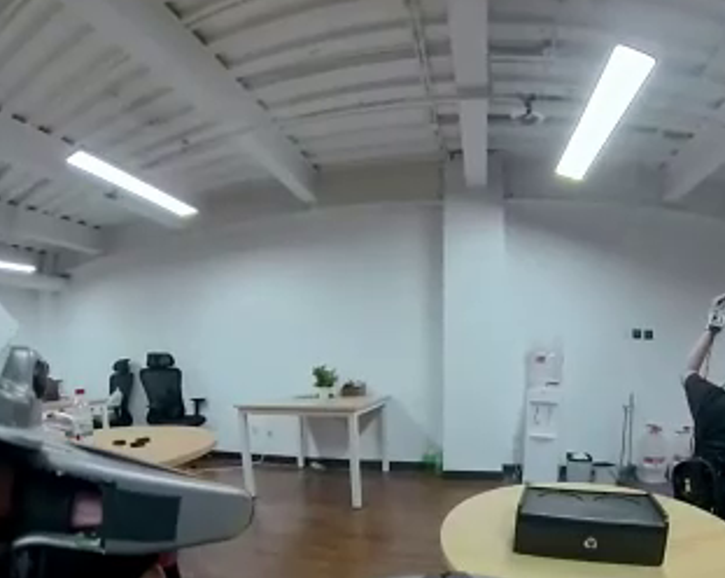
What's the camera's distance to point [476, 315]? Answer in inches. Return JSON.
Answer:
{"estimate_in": 130.7}
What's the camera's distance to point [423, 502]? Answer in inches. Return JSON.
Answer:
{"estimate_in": 99.0}
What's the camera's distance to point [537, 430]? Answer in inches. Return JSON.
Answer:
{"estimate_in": 109.0}
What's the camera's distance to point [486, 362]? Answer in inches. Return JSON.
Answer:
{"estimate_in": 126.1}
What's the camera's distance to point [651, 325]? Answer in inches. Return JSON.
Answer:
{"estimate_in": 112.2}
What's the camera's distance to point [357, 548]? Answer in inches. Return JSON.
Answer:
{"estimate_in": 71.6}
